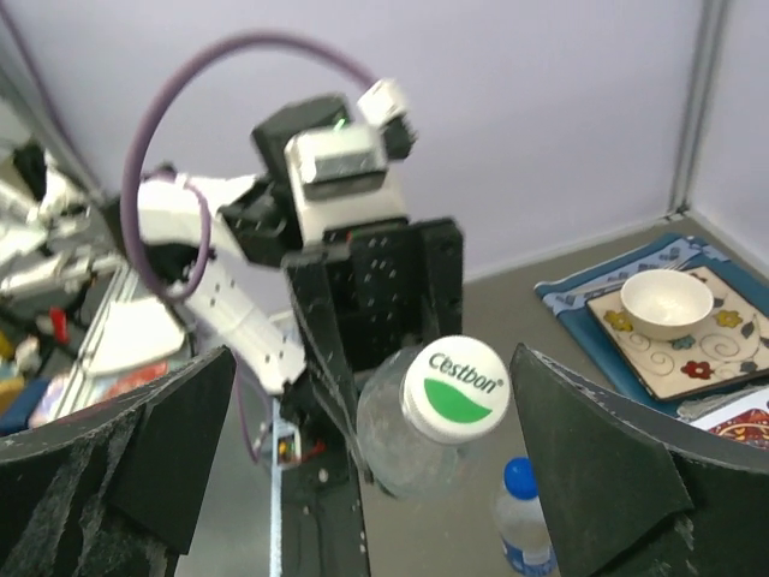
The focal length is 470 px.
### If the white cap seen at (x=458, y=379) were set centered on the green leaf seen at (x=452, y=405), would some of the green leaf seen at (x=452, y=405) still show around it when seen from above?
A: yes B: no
B

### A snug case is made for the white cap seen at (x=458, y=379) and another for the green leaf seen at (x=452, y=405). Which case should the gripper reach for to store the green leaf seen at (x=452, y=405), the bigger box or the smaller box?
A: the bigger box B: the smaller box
B

